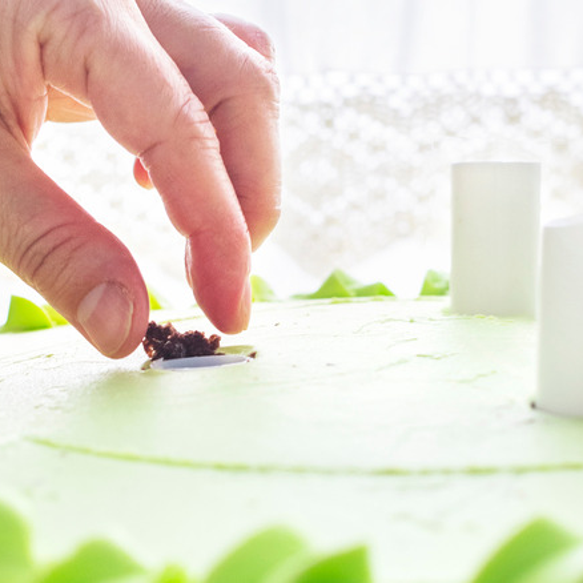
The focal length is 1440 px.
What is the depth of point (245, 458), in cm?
21.3
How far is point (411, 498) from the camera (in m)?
0.200
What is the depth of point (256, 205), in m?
0.321
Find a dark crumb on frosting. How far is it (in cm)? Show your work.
Location: (177, 342)
Edge pixels: (141, 341), (220, 346)
Size in the image = √((220 - 141)² + (346 - 341)²) = 79 px
True size ≈ 1.5 cm
Distance from the camera = focal length · true size / size in the image = 1440 · 1.5 / 79 = 27.3 cm
